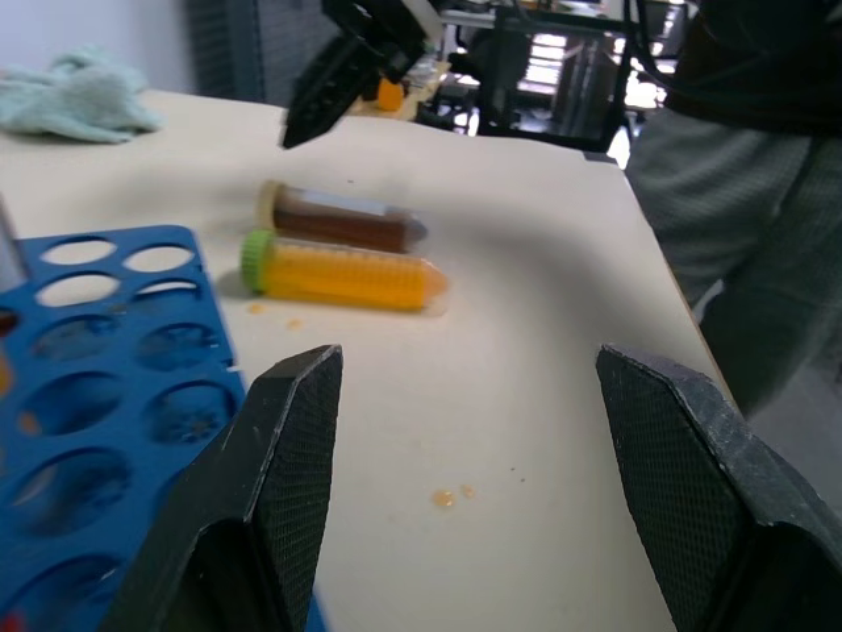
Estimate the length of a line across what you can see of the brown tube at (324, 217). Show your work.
Physical size ≈ 10.9 cm
Opposite edges: (258, 204), (423, 238)
Apparent size = √((423 − 258)² + (238 − 204)²) = 168 px
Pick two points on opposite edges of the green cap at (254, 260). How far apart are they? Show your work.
Physical size ≈ 3.2 cm
Opposite edges: (249, 288), (260, 230)
Apparent size = √((260 − 249)² + (288 − 230)²) = 59 px
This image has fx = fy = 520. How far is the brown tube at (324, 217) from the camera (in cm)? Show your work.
Depth = focal length × physical size / apparent size = 520 × 10.9 / 168 = 33.7 cm
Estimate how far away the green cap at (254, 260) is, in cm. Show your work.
Depth = focal length × physical size / apparent size = 520 × 3.2 / 59 = 28.2 cm
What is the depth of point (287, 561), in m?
0.07
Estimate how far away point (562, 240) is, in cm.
39.0
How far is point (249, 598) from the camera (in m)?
0.06
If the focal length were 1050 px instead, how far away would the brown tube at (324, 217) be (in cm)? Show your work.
Depth = focal length × physical size / apparent size = 1050 × 10.9 / 168 = 68.1 cm
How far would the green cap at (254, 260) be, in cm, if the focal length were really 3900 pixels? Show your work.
Depth = focal length × physical size / apparent size = 3900 × 3.2 / 59 = 211.5 cm
